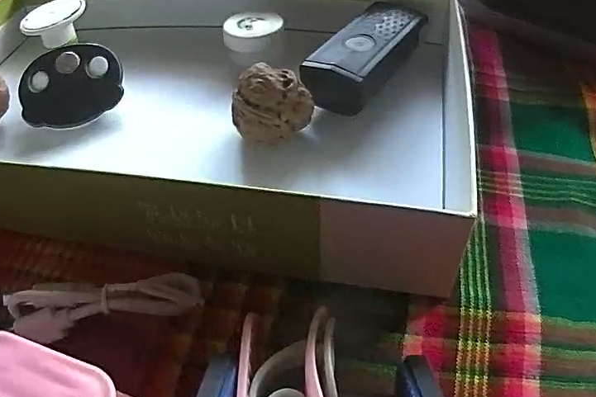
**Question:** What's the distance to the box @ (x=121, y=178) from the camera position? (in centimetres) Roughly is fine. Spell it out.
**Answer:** twelve centimetres

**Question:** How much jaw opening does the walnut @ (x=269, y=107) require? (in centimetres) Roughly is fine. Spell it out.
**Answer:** three centimetres

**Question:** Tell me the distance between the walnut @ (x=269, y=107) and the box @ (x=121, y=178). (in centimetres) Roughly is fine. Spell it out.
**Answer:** six centimetres

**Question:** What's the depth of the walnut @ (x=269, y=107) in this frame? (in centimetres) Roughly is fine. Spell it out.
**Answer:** seventeen centimetres

